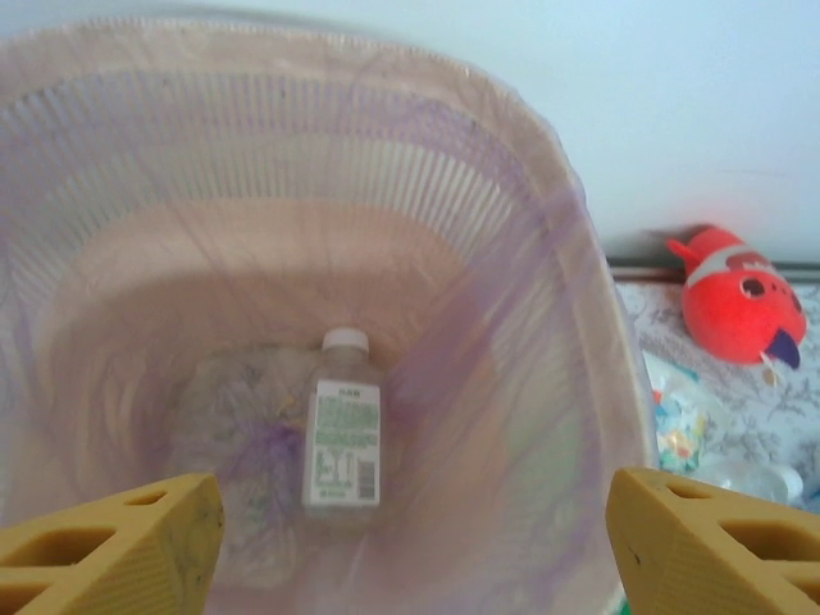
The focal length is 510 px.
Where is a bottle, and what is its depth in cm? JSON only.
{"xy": [342, 434], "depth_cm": 37.9}
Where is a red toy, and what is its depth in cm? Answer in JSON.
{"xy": [745, 314], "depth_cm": 46.8}
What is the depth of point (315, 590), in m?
0.358
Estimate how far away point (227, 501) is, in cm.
37.9
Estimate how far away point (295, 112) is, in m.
0.223
